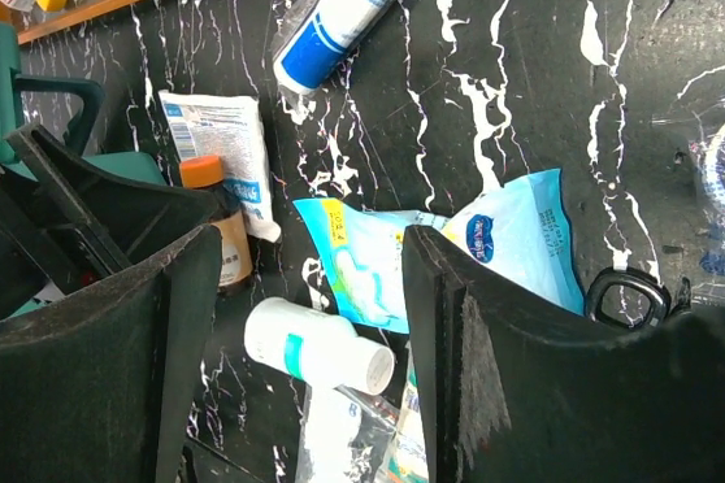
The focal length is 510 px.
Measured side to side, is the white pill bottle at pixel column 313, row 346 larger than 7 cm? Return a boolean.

false

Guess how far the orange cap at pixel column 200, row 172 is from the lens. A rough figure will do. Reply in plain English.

I'd estimate 35 cm.

